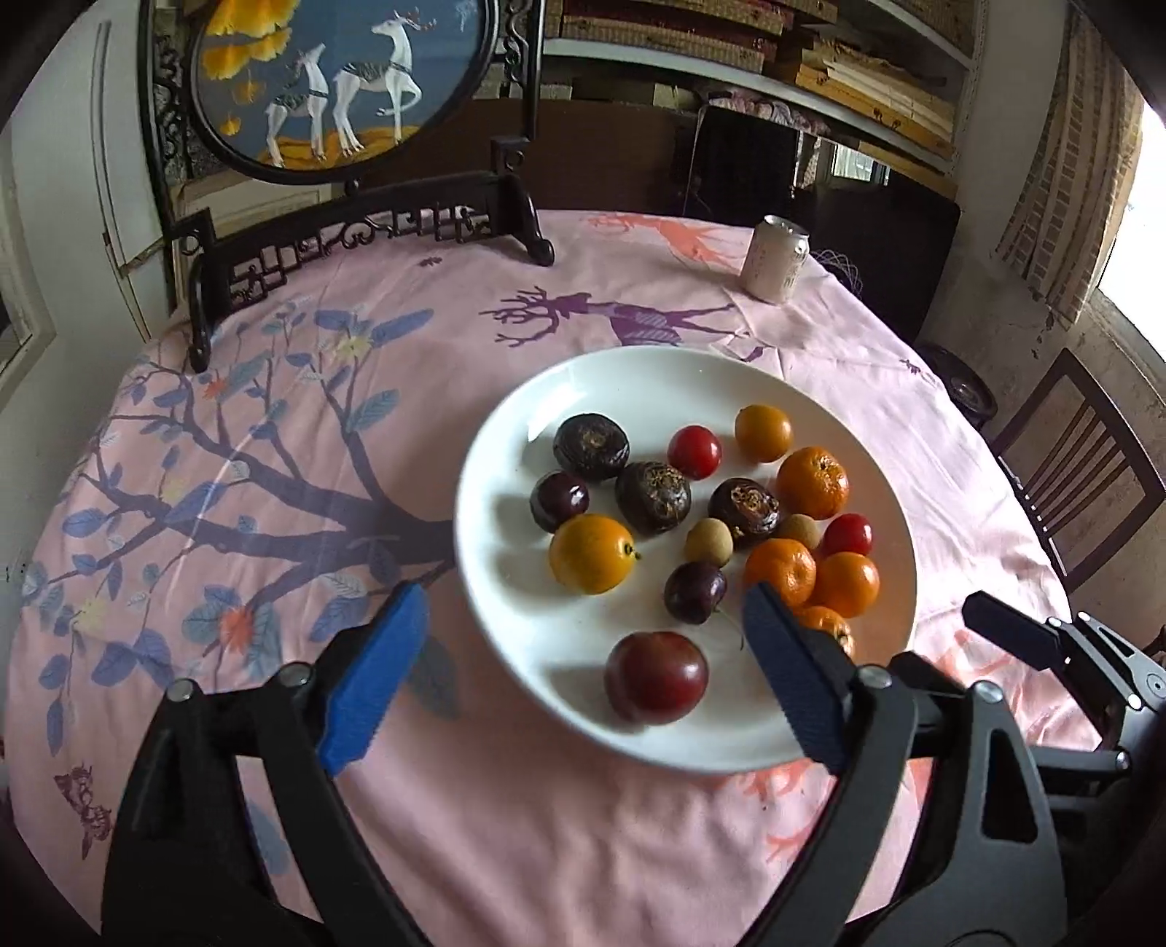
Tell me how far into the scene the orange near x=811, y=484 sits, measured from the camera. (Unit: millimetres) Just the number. 225
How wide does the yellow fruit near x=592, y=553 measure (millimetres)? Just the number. 36
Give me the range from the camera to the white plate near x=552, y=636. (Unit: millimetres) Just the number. 182
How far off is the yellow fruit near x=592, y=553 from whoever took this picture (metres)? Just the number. 0.183
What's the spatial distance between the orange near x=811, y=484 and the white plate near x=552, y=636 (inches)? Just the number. 6.2
